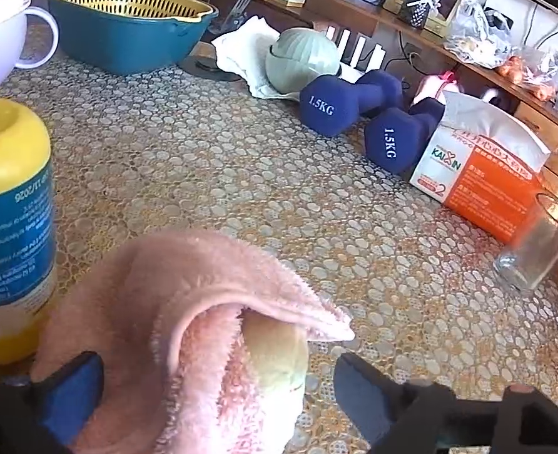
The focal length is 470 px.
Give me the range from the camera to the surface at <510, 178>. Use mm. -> ~408mm.
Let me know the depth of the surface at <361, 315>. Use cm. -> ~29.0cm.
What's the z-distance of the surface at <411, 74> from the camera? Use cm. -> ~186.8cm.
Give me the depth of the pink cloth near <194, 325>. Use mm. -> ~115mm.
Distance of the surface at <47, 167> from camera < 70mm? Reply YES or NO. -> NO.
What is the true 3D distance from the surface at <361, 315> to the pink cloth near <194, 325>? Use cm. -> ~19.2cm.
